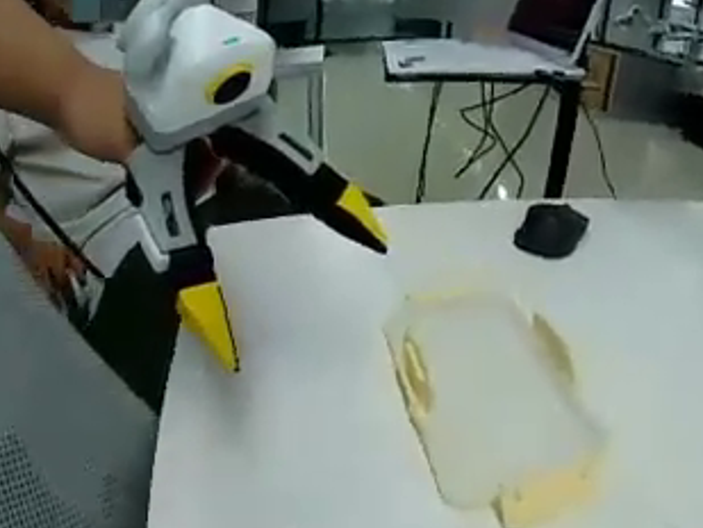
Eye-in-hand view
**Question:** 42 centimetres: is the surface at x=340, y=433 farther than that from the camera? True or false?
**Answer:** false

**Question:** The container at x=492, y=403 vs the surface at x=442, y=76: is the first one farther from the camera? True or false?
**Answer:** false

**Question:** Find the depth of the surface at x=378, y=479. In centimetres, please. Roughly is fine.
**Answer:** 24 centimetres

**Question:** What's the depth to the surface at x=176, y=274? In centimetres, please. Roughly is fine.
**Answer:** 25 centimetres

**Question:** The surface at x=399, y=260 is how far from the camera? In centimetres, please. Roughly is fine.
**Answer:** 44 centimetres

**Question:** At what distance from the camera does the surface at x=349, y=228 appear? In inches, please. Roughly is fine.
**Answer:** 12 inches

